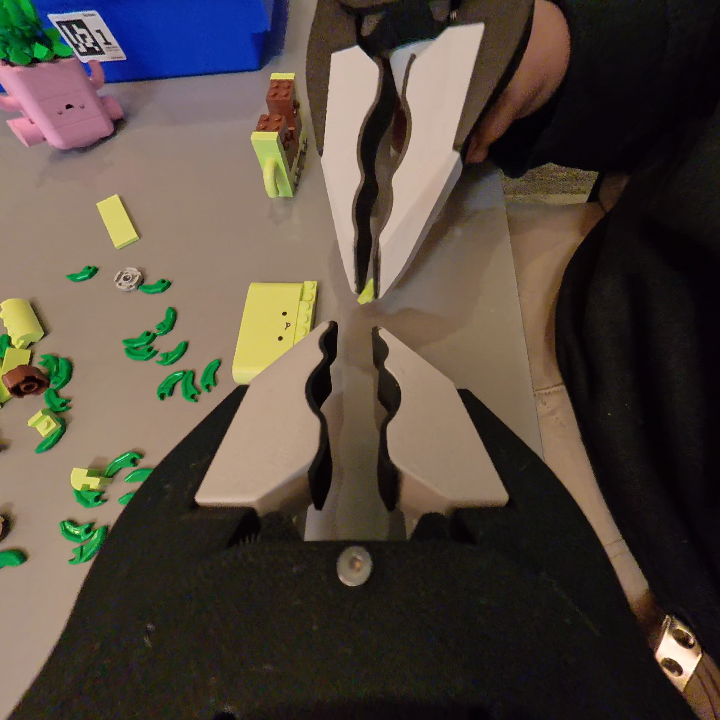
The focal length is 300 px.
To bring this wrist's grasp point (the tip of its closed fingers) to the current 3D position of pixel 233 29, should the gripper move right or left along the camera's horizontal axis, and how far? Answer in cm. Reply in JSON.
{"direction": "left", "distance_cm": 10.2}

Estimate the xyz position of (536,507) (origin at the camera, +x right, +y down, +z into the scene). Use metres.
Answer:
(0.037, 0.031, 0.063)

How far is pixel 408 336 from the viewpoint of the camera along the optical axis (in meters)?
0.17

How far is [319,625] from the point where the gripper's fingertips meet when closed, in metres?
0.12

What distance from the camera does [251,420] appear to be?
0.273ft

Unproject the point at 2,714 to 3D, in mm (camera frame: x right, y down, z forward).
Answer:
(-149, 148, 126)

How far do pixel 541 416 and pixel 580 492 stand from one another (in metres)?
0.04

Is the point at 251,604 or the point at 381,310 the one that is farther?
the point at 381,310

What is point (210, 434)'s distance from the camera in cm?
7.9

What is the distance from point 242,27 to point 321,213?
17.9 cm

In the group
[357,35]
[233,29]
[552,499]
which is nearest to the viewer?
[552,499]

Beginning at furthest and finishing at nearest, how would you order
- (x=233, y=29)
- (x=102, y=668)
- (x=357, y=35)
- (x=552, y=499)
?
(x=233, y=29)
(x=357, y=35)
(x=552, y=499)
(x=102, y=668)

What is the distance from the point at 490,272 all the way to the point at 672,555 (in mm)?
157

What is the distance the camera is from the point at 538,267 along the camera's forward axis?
0.20m

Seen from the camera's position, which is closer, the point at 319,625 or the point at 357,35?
the point at 319,625

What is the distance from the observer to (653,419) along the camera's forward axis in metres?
0.13

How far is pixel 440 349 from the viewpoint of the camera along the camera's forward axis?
6.73 inches

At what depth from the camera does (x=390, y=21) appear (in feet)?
0.41

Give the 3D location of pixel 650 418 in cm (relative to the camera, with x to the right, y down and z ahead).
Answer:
(13.0, 2.6, 13.5)

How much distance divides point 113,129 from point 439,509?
1.184 feet

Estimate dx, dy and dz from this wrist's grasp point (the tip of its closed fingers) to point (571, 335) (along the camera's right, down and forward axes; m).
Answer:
(0.117, 0.001, 0.014)

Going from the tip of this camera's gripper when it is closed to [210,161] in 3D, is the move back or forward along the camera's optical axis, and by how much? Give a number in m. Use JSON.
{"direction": "forward", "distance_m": 0.082}

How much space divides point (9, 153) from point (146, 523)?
1.229ft

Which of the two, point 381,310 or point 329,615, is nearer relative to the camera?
point 329,615

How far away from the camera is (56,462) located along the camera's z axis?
160mm

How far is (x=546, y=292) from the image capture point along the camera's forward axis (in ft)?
0.62

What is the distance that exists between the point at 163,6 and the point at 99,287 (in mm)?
224
